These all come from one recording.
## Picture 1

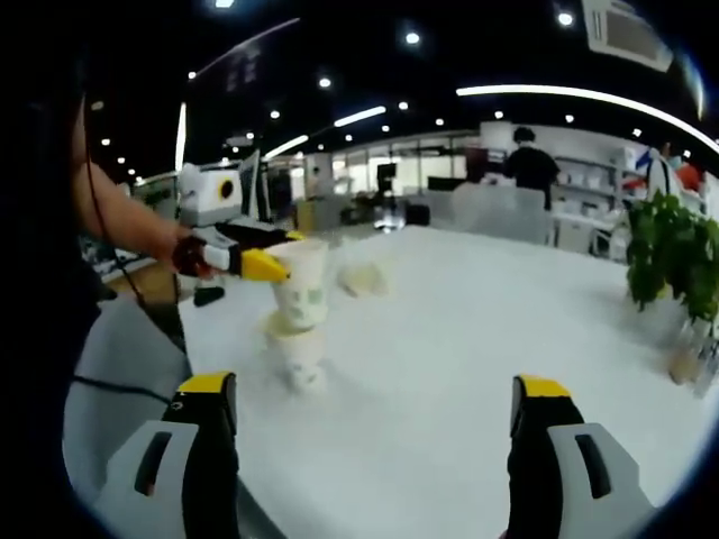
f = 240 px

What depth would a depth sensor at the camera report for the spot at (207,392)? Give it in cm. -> 7.1 cm.
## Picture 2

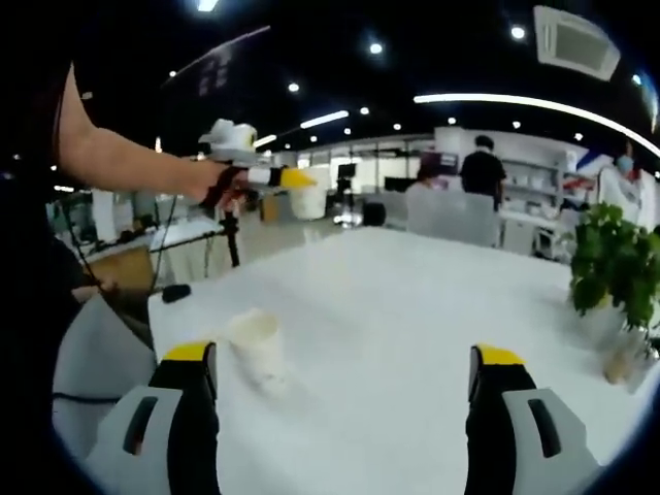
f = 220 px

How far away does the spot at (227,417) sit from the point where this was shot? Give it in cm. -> 19.6 cm.
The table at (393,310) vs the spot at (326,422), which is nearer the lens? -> The spot at (326,422).
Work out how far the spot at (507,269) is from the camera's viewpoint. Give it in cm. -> 63.0 cm.
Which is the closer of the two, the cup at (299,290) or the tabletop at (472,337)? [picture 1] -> The cup.
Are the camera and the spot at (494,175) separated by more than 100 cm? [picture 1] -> Yes.
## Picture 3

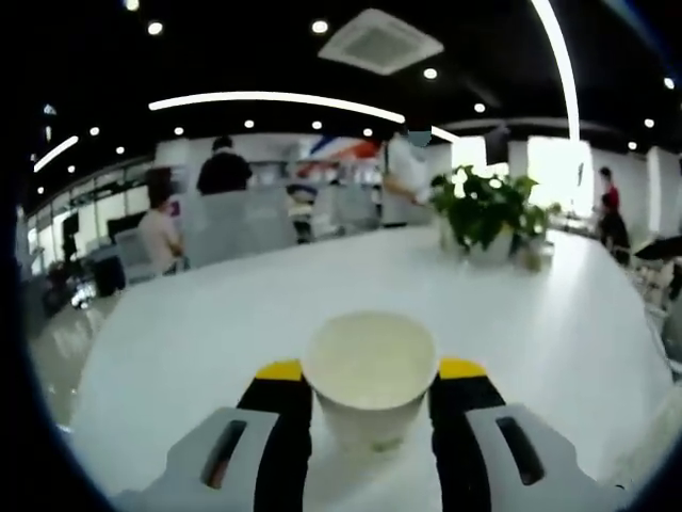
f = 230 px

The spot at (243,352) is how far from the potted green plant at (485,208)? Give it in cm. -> 62.9 cm.
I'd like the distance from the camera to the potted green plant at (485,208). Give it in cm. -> 53.7 cm.
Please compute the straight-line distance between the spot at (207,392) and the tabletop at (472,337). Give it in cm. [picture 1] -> 37.3 cm.
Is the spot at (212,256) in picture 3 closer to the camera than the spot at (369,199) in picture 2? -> Yes.
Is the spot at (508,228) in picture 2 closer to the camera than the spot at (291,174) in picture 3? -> Yes.
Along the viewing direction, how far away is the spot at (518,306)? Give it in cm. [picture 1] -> 43.0 cm.
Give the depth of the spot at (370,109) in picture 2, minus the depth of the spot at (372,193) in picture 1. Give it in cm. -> -150.3 cm.
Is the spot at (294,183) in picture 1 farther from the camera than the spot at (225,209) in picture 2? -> Yes.
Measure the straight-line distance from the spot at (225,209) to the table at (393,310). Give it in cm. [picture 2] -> 39.8 cm.
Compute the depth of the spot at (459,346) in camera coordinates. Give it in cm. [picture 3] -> 28.9 cm.
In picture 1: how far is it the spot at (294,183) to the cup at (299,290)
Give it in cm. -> 596.9 cm.
